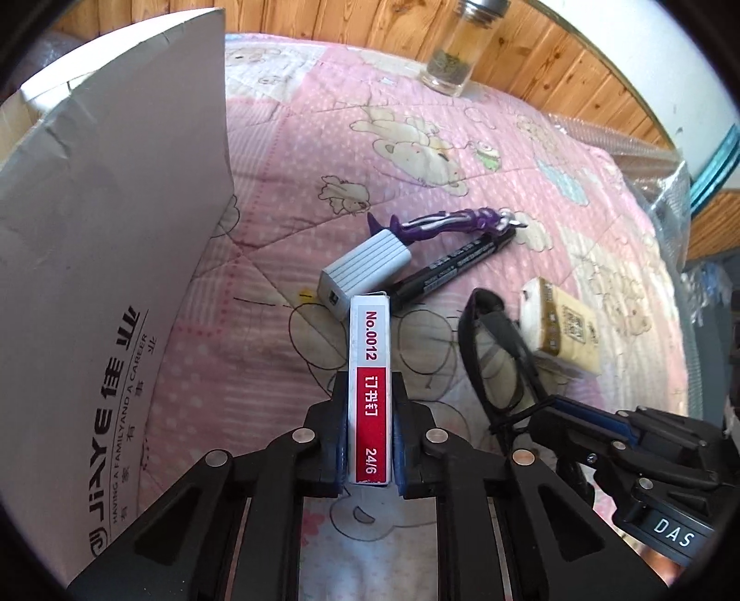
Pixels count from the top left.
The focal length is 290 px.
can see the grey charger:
Yes.
